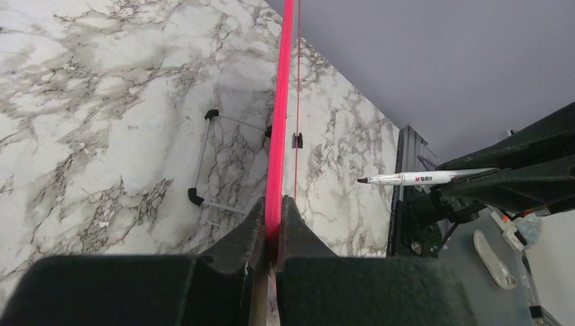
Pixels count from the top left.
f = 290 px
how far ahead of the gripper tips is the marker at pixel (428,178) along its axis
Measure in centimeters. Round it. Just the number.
5
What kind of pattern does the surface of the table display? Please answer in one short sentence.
The surface displays a marble-like pattern of irregular grey and brownish veins on a pale background.
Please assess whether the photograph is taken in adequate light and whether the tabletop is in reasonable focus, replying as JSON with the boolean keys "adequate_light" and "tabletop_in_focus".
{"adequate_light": true, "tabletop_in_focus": true}
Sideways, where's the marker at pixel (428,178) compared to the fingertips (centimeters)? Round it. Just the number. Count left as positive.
-11
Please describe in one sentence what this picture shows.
The picture shows a pale table viewed from above, with a thin frame with black corners lying on it, a bright pinkish-red strip crossing the foreground, and a marker held in dark gripper jaws at the right.
